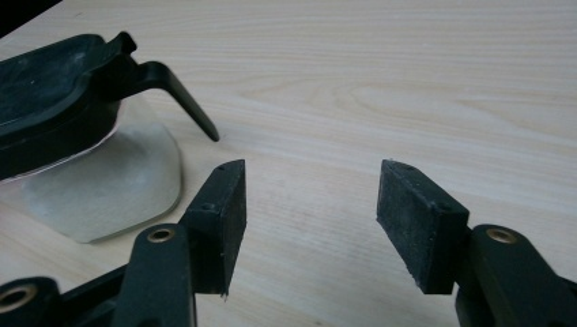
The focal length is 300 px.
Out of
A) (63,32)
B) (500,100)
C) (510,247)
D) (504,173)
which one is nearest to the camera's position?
(510,247)

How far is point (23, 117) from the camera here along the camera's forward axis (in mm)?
116

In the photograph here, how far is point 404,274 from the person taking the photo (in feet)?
0.436

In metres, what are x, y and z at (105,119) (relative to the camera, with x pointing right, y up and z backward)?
(-0.080, 0.019, -0.128)

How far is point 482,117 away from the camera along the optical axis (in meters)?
0.177

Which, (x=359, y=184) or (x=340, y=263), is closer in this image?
(x=340, y=263)

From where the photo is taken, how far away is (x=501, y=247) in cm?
6.2

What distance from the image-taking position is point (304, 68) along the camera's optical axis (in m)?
0.246

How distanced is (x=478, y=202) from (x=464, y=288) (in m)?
0.095

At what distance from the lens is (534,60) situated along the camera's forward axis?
19.6 centimetres

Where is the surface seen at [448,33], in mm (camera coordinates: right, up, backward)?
(128, 104, -235)

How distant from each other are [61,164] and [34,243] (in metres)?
0.105

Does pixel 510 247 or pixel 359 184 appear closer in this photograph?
pixel 510 247

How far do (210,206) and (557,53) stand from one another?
0.248 m

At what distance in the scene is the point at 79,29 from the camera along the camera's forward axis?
1.390 ft

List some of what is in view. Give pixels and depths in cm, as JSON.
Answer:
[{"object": "container", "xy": [75, 136], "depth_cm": 12.1}]

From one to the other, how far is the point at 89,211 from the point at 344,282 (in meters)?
0.134

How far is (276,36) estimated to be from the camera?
0.289 meters
